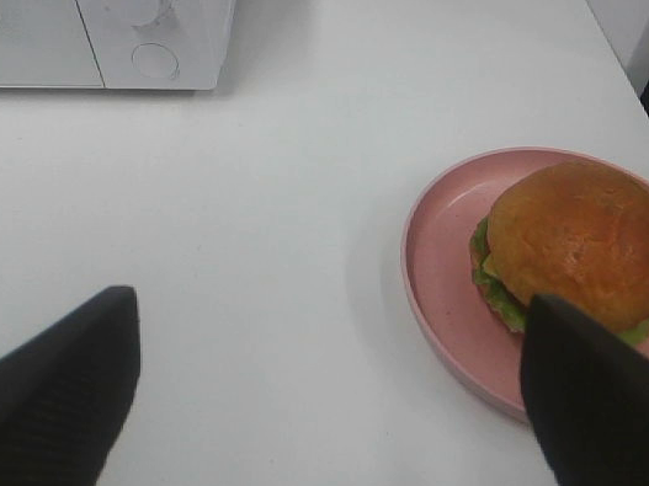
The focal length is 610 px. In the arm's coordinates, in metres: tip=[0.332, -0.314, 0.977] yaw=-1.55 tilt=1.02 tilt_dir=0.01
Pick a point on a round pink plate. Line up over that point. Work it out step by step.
Round pink plate: at (435, 257)
Where the gripper would land: below the picture
Gap right in the picture ≈ 0.078 m
Gap up in the picture ≈ 0.158 m
Picture right, in the arm's axes = (cos(yaw), sin(yaw)) = (cos(-1.55), sin(-1.55)) = (0.021, -1.000)
Picture up, in the arm's axes = (-sin(yaw), cos(yaw)) = (1.000, 0.021)
Move = gap right × picture right + gap up × picture up = 0.078 × (0.021, -1.000) + 0.158 × (1.000, 0.021) = (0.160, -0.075) m
New position = tip + move = (0.332, -0.314) + (0.160, -0.075) = (0.492, -0.389) m
Distance to move = √(0.160² + (-0.075)²) = 0.177 m
Lined up before moving (within 0.02 m)? 0.177 ≥ 0.02, so no
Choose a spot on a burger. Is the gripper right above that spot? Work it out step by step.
Burger: at (584, 239)
Where the gripper would land: below the picture
Gap right in the picture ≈ 0.132 m
Gap up in the picture ≈ 0.114 m
Picture right, in the arm's axes = (cos(yaw), sin(yaw)) = (cos(-1.55), sin(-1.55)) = (0.021, -1.000)
Picture up, in the arm's axes = (-sin(yaw), cos(yaw)) = (1.000, 0.021)
Move = gap right × picture right + gap up × picture up = 0.132 × (0.021, -1.000) + 0.114 × (1.000, 0.021) = (0.117, -0.130) m
New position = tip + move = (0.332, -0.314) + (0.117, -0.130) = (0.449, -0.444) m
Distance to move = √(0.117² + (-0.130)²) = 0.175 m
Lined up (within 0.02 m)? 0.175 ≥ 0.02, so no
